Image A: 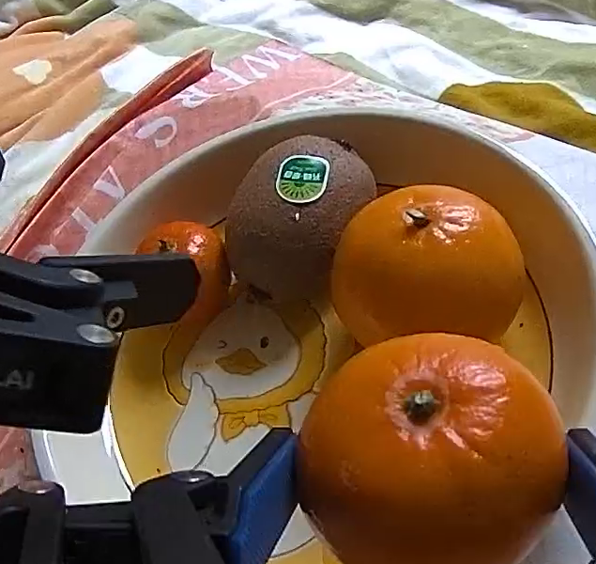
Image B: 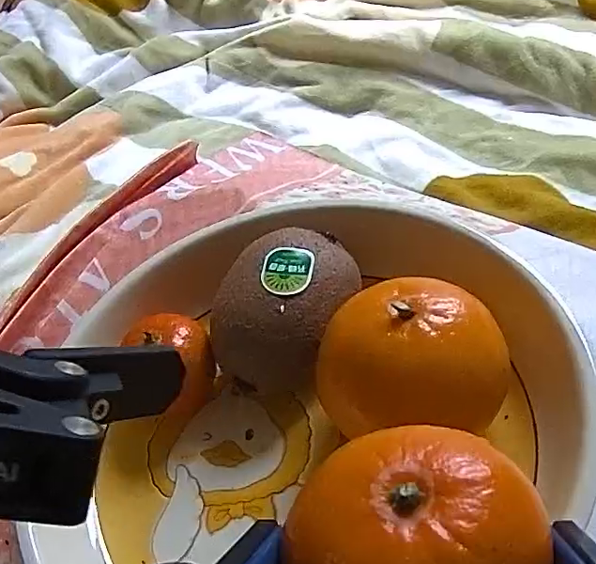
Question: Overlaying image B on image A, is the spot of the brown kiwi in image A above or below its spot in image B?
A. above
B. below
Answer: A

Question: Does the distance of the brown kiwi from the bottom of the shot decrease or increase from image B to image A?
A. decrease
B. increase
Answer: B

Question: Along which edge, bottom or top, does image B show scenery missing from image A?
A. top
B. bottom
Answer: A

